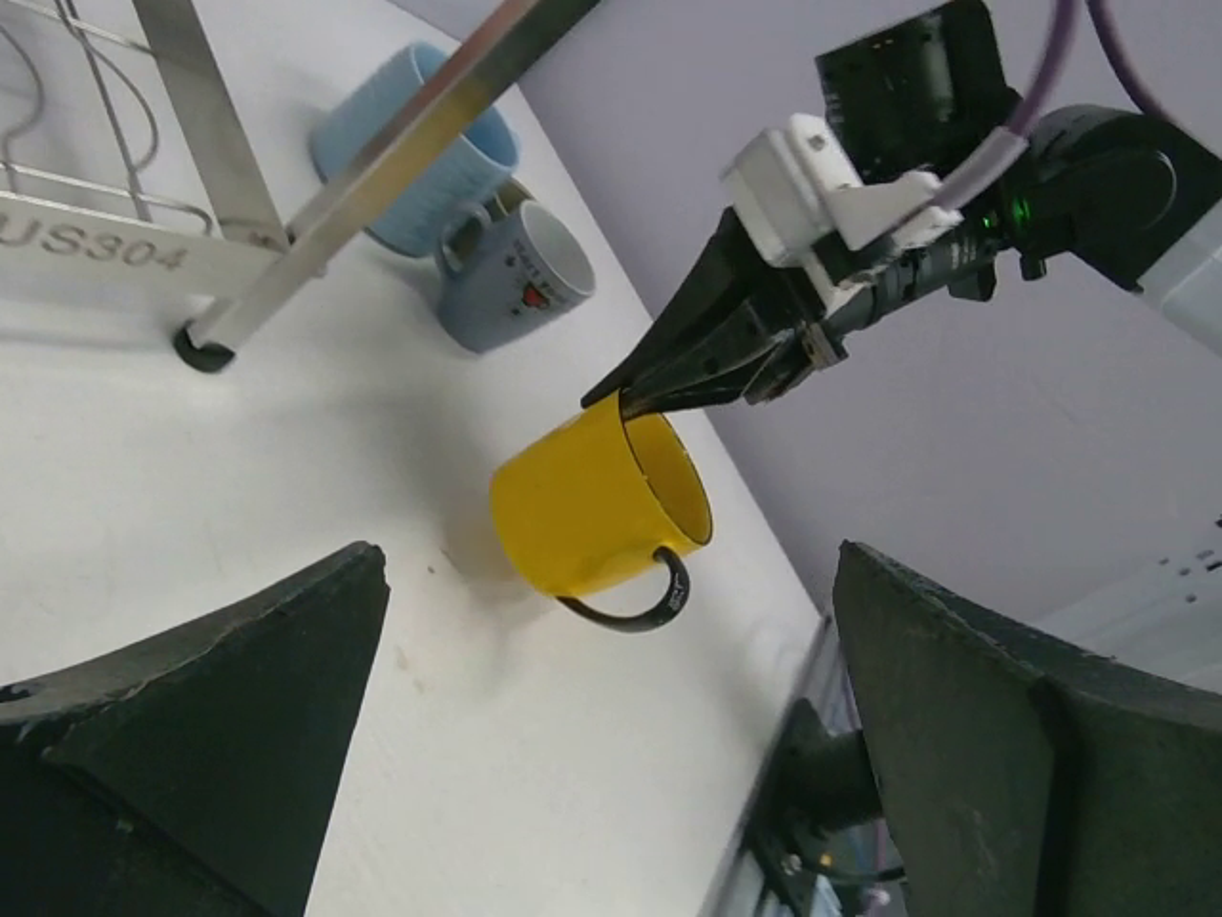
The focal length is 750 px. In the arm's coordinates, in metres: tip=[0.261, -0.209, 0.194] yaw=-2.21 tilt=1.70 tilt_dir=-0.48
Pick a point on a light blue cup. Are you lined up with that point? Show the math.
Light blue cup: pixel (478, 163)
Spot straight below the gripper: (165, 818)
Gap right in the picture ~ -0.036 m, after correcting for the viewing angle (in raw pixels, the point is right of the landing spot)
Gap up in the picture ~ 0.345 m
Picture right, in the arm's axes = (cos(yaw), sin(yaw)) = (cos(-2.21), sin(-2.21)) = (-0.597, -0.803)
Picture up, in the arm's axes = (-sin(yaw), cos(yaw)) = (0.803, -0.597)
Move = gap right * picture right + gap up * picture up = -0.036 * (-0.597, -0.803) + 0.345 * (0.803, -0.597) = (0.299, -0.177) m
New position = tip + move = (0.261, -0.209) + (0.299, -0.177) = (0.560, -0.386) m
Distance to move = sqrt(0.299**2 + (-0.177)**2) = 0.347 m
Lined up (within 0.02 m)? 0.347 >= 0.02, so no
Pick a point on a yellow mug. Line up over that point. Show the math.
Yellow mug: pixel (604, 501)
Spot straight below the gripper: (165, 818)
Gap right in the picture ~ 0.087 m
Gap up in the picture ~ 0.153 m
Picture right, in the arm's axes = (cos(yaw), sin(yaw)) = (cos(-2.21), sin(-2.21)) = (-0.597, -0.803)
Picture up, in the arm's axes = (-sin(yaw), cos(yaw)) = (0.803, -0.597)
Move = gap right * picture right + gap up * picture up = 0.087 * (-0.597, -0.803) + 0.153 * (0.803, -0.597) = (0.071, -0.161) m
New position = tip + move = (0.261, -0.209) + (0.071, -0.161) = (0.332, -0.370) m
Distance to move = sqrt(0.071**2 + (-0.161)**2) = 0.176 m
Already lined up (within 0.02 m)? 0.176 >= 0.02, so no
